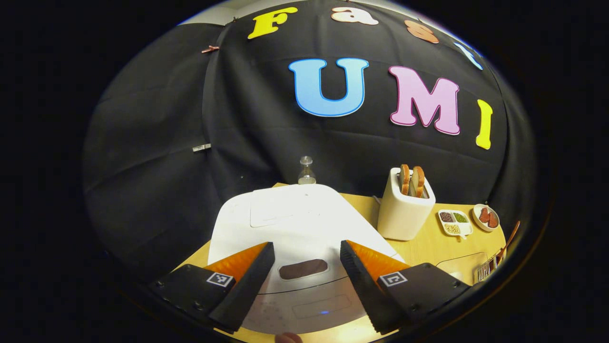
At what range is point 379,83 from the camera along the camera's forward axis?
0.427 m

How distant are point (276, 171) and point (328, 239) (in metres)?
0.577

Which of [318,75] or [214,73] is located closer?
[318,75]

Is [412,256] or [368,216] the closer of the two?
[412,256]

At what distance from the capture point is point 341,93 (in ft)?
1.614

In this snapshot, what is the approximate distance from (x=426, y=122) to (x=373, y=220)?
0.475m

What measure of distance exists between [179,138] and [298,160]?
0.607m

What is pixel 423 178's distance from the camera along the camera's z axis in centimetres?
27.8

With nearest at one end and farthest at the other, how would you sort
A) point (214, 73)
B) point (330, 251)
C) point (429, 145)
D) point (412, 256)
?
point (330, 251) → point (412, 256) → point (429, 145) → point (214, 73)

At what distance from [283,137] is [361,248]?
0.589m

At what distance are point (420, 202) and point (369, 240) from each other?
0.202 m

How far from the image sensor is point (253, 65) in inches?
20.27

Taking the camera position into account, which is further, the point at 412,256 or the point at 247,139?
the point at 247,139

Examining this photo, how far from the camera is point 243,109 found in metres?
0.621

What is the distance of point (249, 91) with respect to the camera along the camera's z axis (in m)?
0.577

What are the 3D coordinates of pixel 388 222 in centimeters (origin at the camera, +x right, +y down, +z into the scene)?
(21.6, 14.1, 33.0)

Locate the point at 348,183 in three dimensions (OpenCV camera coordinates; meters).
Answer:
(0.192, 0.047, 0.636)

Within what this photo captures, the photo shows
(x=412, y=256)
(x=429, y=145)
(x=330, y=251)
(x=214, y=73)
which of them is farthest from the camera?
(x=214, y=73)

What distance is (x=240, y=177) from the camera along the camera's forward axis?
797 mm

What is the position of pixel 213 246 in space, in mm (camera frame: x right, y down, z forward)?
(-120, 109, 154)

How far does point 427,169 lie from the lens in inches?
19.43

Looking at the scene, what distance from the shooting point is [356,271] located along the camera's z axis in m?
0.089

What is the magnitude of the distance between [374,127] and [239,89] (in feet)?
2.093
